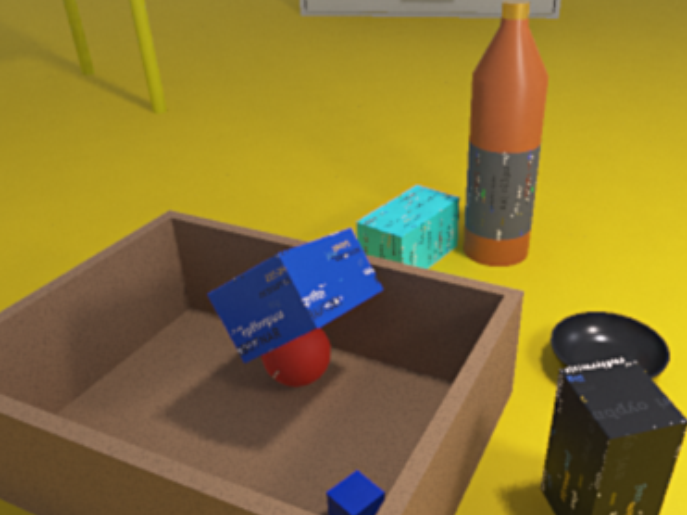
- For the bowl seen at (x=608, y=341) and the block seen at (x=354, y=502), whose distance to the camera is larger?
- The bowl, by depth.
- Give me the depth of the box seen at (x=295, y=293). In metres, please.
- About 0.519 meters from the camera.
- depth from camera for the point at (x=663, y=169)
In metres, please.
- Depth: 1.094 meters.
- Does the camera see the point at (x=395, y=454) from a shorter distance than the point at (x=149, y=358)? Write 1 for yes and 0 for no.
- 1
